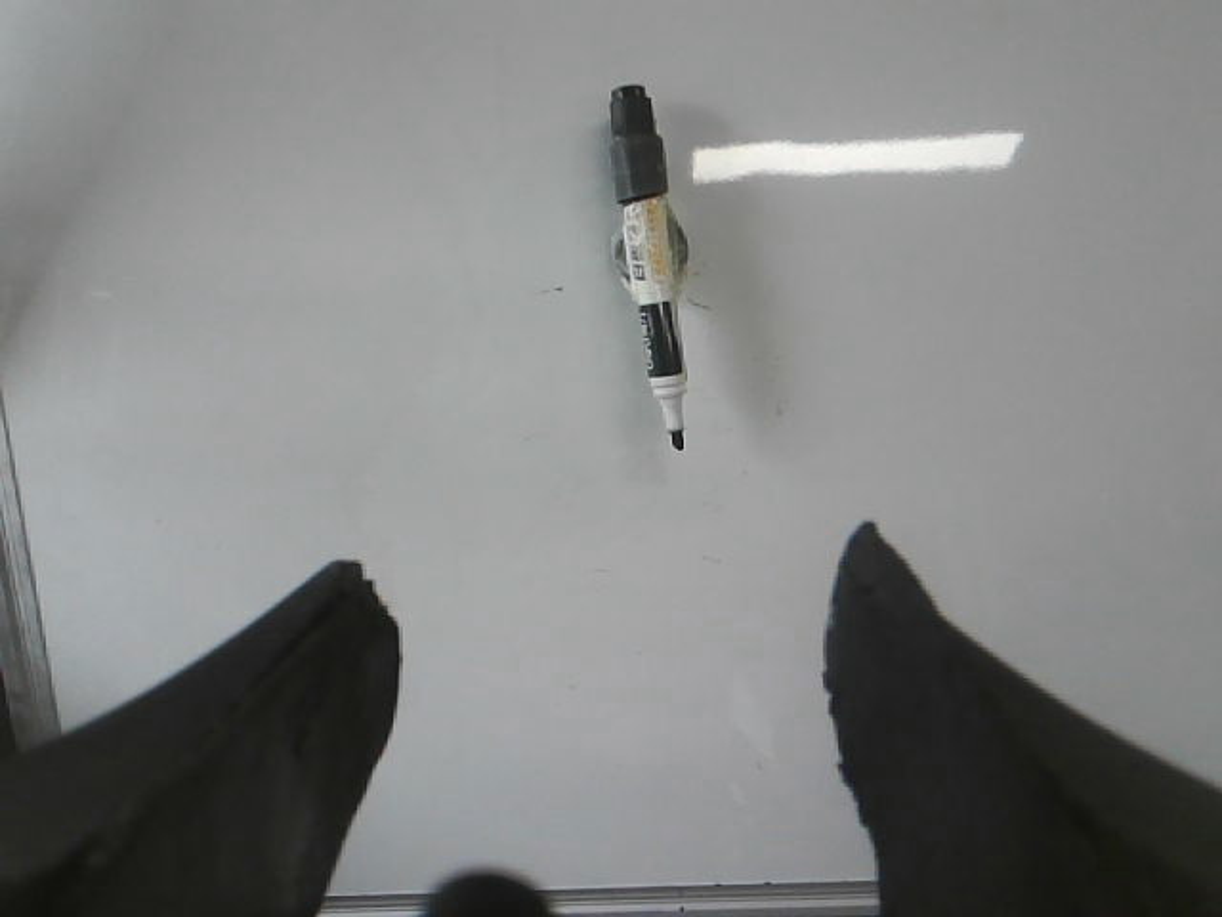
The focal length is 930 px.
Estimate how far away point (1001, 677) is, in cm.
8.6
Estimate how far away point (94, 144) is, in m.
0.366
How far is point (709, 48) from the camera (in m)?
0.357
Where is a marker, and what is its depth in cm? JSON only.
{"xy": [638, 157], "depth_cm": 34.4}
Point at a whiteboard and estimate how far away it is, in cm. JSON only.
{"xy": [325, 323], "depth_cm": 38.2}
